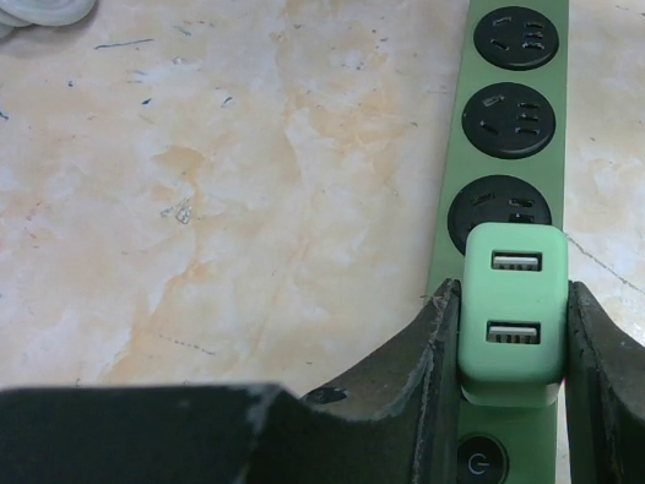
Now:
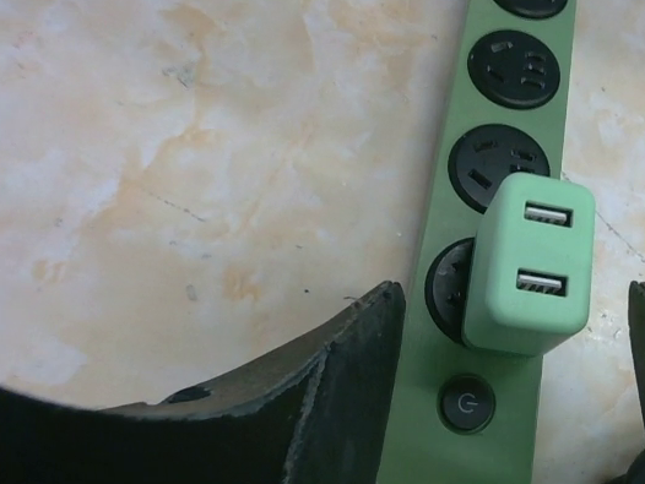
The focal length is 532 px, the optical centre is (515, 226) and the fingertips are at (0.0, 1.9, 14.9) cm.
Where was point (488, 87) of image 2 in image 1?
[483, 141]
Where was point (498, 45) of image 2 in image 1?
[490, 100]
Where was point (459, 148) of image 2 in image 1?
[456, 205]
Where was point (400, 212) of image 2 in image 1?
[405, 307]
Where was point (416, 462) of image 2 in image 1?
out of view
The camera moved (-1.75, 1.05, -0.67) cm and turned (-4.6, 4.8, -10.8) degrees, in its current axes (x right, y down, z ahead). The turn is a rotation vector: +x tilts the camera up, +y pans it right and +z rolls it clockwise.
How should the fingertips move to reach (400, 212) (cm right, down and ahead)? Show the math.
Same point in image 1: (405, 307)
Lens distortion: small
Without the rotation = (405, 307) rotated by (4.6, -4.8, 10.8) degrees = (349, 239)
Parallax in x = 349 - 400 = -51 px
Pixels from centre = 349 - 515 = -166 px
Depth = (focal length * move right - pixels from centre * move ahead) / parallax = (532 * (-1.75) - (-166) * (-0.67)) / (-51) = (-931 - 111.22) / (-51) = -1042.22 / (-51) = 20.4 cm
Right of the camera = (x - centre x) * depth / focal length = (400 - 515) * 20.4 / 532 = -4.4 cm
Down from the camera = (y - centre y) * depth / focal length = (212 - 226) * 20.4 / 532 = -0.5 cm
From the fingertips = (right, down, depth) - fingertips = (-4.4, -0.5, 20.4) - (0.0, 1.9, 14.9) = (-4.4, -2.4, 5.5) cm
Is that point where the fingertips would close? no
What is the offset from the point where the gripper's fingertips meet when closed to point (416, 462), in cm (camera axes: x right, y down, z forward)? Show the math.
Same point in image 1: out of view, so can't triangulate
Depth by eye ~ 15.0 cm
Right of the camera = (x - centre x) * depth / focal length = (416 - 515) * 15.0 / 532 = -2.8 cm
Down from the camera = (y - centre y) * depth / focal length = (462 - 226) * 15.0 / 532 = 6.7 cm
From the fingertips = (right, down, depth) - fingertips = (-2.8, 6.7, 15.0) - (0.0, 1.9, 14.9) = (-2.8, 4.8, 0.1) cm
Is that point where the fingertips would close? no
